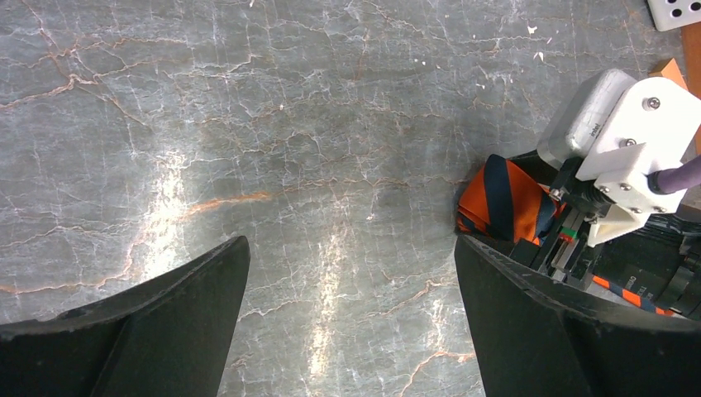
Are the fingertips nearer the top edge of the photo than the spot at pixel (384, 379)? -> yes
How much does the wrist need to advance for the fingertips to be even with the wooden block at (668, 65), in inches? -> 10.1
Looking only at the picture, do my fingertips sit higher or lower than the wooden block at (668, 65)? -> lower
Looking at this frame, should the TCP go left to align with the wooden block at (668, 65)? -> no
